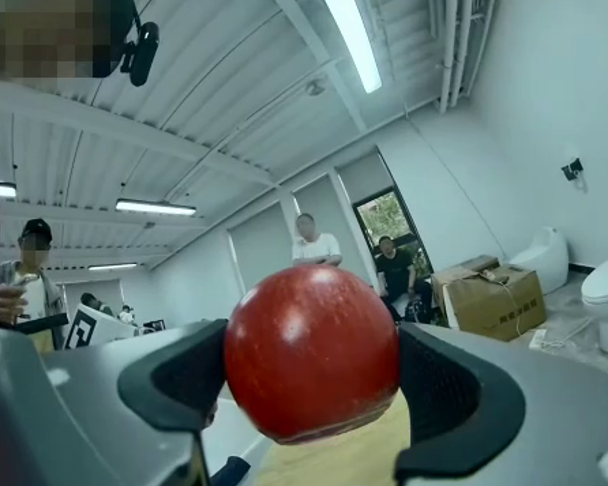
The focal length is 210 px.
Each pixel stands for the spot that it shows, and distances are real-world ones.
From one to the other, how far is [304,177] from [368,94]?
172.3cm

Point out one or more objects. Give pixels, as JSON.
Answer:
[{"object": "apple", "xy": [312, 353]}]

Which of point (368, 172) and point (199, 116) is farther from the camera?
point (368, 172)

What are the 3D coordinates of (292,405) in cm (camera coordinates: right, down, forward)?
(-0.5, 6.0, 6.7)

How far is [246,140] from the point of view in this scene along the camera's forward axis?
2.40 metres

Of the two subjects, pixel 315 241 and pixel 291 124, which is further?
pixel 291 124

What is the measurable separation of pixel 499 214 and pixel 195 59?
365.0cm

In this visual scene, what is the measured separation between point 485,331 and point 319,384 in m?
1.93

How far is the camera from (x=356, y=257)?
3.15m

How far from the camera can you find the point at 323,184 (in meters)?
3.40

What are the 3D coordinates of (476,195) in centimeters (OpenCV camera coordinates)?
(224.5, -58.2, 213.5)

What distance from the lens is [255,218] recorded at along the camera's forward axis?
405.8 cm

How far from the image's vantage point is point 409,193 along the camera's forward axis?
2658 millimetres

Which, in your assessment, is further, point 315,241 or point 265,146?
point 265,146

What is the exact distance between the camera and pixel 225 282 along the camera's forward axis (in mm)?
4344

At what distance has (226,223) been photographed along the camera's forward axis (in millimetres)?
4370

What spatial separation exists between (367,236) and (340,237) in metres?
0.44

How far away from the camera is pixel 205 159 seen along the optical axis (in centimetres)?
216.6
